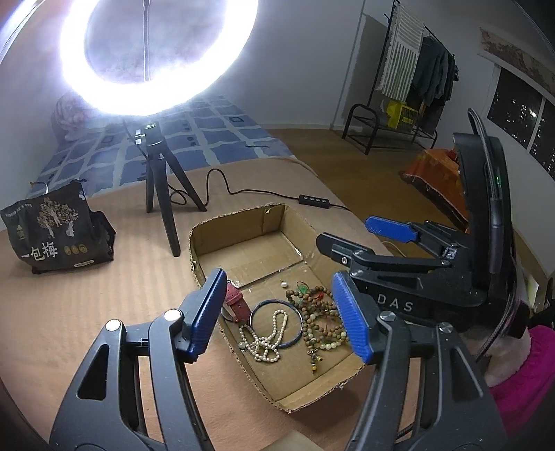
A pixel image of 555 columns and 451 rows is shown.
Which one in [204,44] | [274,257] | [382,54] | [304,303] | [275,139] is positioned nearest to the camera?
[204,44]

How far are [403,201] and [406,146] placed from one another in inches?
57.28

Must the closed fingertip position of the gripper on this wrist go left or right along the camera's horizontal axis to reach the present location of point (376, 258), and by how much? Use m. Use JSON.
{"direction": "right", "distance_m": 0.062}

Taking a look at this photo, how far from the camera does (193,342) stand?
0.217 ft

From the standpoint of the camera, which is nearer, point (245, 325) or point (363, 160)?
point (245, 325)

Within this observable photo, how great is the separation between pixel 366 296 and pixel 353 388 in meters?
0.22

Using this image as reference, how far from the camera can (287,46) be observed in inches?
48.19

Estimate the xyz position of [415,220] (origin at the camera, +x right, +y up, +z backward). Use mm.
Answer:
(800, -9, -1068)

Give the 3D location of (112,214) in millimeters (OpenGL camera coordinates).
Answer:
(-342, 10, -343)

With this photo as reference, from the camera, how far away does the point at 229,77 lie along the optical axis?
4.060 feet

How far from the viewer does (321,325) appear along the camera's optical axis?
25.6 centimetres

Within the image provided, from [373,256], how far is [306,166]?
504 mm

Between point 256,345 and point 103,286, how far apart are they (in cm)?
25.1

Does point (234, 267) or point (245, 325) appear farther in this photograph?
point (234, 267)

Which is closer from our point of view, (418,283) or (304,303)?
(418,283)

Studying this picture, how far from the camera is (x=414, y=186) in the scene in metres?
1.37

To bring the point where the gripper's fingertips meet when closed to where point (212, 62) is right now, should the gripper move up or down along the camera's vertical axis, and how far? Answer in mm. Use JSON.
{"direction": "up", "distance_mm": 218}

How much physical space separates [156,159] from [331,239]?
255 millimetres

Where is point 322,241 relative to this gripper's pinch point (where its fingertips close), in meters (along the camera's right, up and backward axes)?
(0.036, 0.016, -0.039)

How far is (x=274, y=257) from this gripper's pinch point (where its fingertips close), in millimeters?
204

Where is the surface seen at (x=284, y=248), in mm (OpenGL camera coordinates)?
(11, -49, -350)

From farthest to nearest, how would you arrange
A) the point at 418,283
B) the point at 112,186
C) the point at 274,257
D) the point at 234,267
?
the point at 112,186
the point at 274,257
the point at 234,267
the point at 418,283

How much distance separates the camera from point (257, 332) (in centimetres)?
24.2

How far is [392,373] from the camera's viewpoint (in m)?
0.04

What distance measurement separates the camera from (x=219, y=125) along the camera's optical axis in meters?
0.79

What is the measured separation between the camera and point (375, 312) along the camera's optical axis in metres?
0.08

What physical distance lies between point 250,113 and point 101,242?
153.9 centimetres
